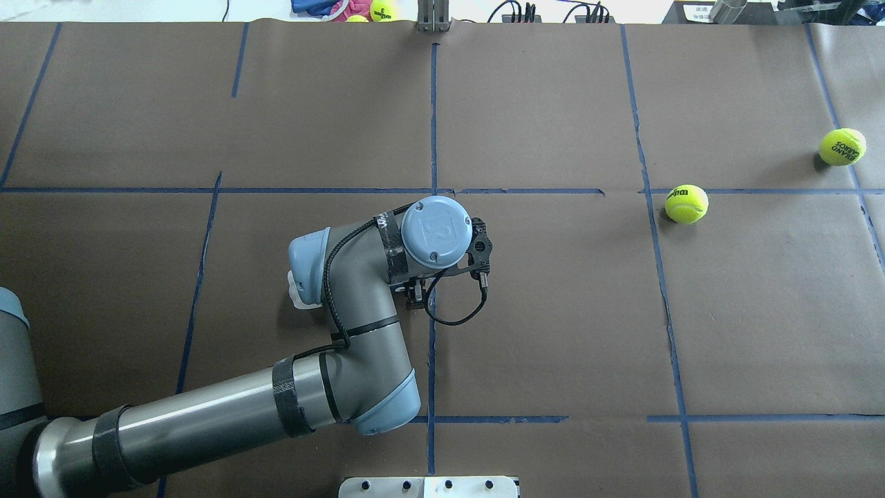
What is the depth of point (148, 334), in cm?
79.8
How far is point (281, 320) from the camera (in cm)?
81.0
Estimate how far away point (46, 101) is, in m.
0.95
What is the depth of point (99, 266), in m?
0.84
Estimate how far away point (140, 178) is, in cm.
89.8
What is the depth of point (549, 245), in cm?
86.1
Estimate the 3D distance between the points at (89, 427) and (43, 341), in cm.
45.1
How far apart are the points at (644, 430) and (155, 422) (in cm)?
66.7
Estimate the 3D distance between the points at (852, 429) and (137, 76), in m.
1.43
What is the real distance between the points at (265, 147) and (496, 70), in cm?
48.6
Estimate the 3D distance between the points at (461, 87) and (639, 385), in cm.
64.7
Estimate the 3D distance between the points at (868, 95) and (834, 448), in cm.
71.1
